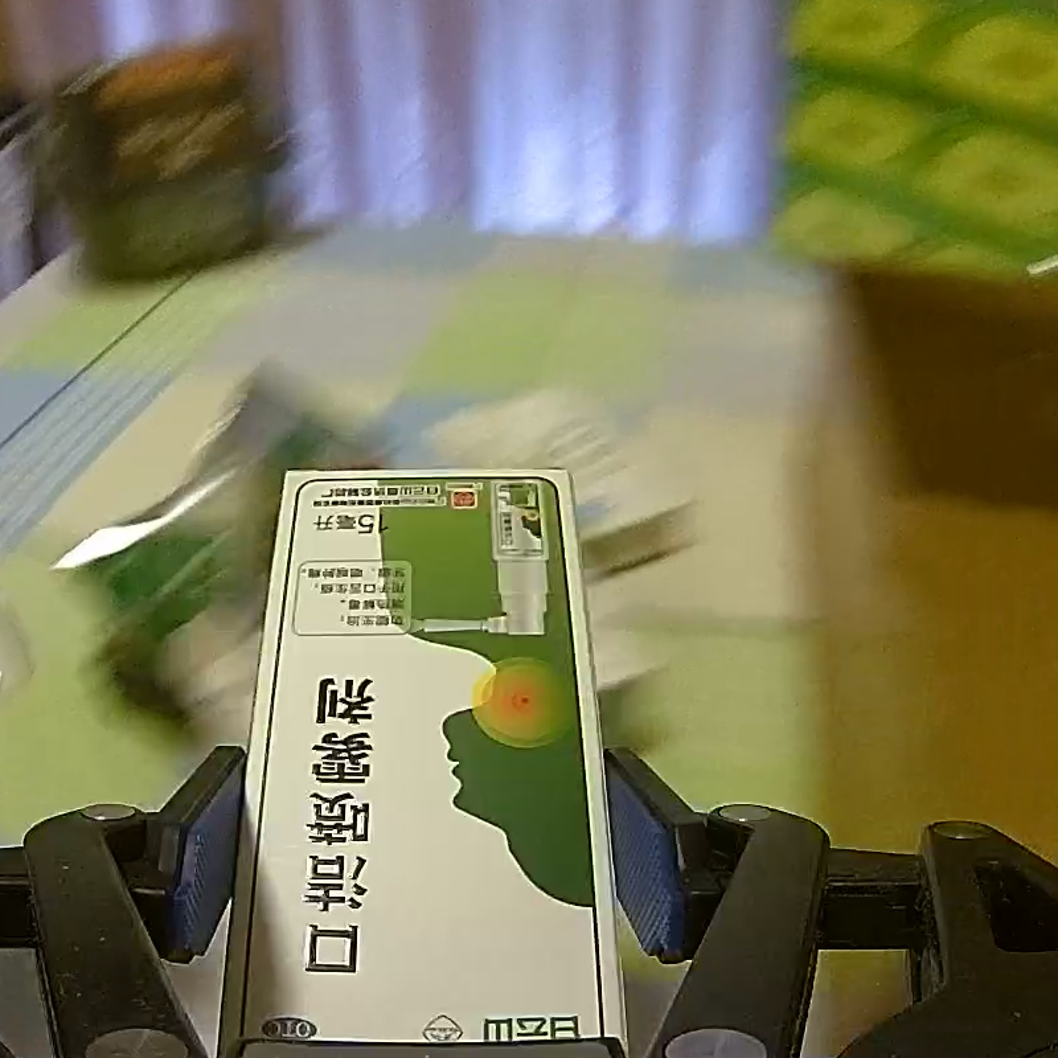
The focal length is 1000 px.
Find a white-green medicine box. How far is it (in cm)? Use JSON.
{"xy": [423, 866], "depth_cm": 12.4}
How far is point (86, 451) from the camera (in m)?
0.542
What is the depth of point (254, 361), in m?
0.618
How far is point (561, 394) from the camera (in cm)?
51.3
